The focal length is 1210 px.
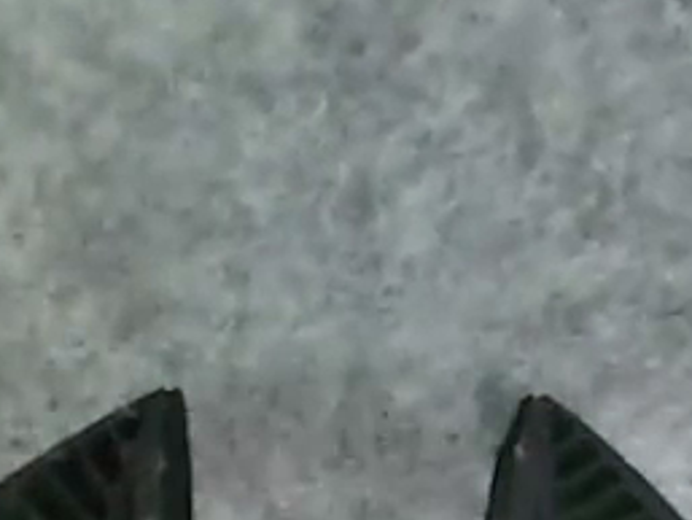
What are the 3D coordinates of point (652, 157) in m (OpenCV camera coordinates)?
(0.029, -0.010, 0.117)

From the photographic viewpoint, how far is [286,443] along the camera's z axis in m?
0.12

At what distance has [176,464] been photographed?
11.8 centimetres

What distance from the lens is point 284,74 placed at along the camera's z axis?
0.11 meters

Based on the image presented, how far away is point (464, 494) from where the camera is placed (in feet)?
0.42

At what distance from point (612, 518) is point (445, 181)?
3.4cm

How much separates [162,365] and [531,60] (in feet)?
0.15

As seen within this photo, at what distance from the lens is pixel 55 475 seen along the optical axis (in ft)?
0.35

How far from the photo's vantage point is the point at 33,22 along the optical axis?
0.11 metres

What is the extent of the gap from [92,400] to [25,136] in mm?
28

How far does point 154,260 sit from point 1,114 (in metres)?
0.02

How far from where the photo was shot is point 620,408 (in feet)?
0.41

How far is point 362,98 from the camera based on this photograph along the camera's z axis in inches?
4.44

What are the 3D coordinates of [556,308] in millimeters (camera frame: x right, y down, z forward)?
(21, 5, 121)

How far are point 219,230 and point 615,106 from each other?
1.54 inches

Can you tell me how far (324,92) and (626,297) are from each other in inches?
1.43

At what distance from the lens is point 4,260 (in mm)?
115

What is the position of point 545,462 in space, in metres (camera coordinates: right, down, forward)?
(0.019, 0.019, 0.115)
